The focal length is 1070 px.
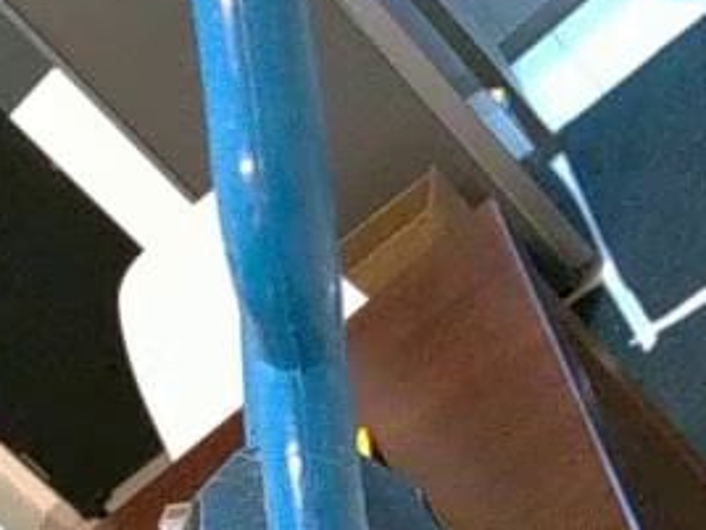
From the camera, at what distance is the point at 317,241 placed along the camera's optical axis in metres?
0.062

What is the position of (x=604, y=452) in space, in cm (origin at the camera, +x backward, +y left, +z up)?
(-37.5, -8.4, -6.4)

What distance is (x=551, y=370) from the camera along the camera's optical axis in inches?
17.57

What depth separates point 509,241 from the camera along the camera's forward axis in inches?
23.54

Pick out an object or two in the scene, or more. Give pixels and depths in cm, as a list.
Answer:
- blue rod [283,317]: 6.1 cm

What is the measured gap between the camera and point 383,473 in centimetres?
9.3

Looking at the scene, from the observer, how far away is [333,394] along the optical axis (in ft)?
0.211

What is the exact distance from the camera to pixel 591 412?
0.404 metres

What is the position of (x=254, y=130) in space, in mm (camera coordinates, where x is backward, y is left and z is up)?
(-61, 6, 8)

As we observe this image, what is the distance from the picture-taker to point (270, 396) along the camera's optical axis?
63 millimetres

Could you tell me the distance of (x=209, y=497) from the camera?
0.284ft
